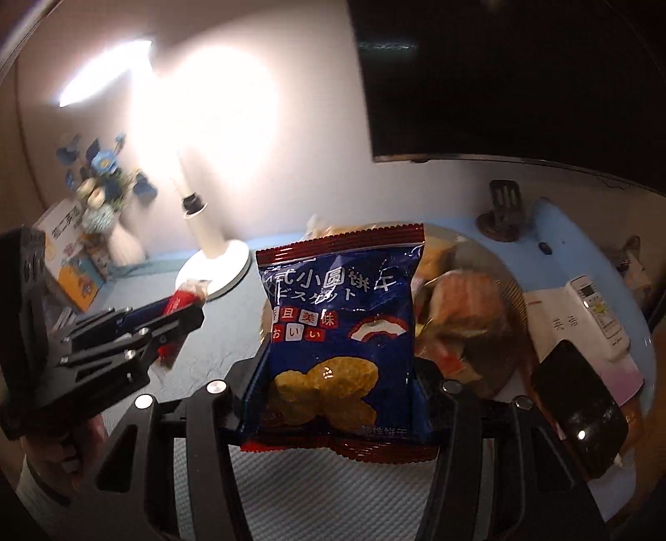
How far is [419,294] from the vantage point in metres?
0.230

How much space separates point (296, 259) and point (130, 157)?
0.556 meters

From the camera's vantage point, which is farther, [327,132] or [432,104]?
[327,132]

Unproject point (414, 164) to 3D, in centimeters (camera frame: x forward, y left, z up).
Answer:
(39.9, -14.1, 18.9)

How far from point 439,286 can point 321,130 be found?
1.015 feet

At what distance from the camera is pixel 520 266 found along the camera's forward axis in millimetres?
335

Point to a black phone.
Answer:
(580, 411)

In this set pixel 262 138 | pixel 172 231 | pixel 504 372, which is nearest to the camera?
pixel 504 372

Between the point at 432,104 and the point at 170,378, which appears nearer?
the point at 432,104

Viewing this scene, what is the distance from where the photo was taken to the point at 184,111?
338mm

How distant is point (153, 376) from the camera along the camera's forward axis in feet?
0.938

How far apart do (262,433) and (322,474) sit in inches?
6.24

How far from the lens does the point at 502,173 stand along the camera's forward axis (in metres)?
0.380

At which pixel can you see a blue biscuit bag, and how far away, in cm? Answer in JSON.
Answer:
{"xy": [337, 333], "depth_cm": 9.8}

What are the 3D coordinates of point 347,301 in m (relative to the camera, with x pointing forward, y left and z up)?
(0.104, -0.006, -0.011)

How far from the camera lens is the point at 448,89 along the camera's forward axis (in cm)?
22.3

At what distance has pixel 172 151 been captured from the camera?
0.315 m

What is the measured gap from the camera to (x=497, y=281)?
0.240m

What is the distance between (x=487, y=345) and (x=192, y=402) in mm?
228
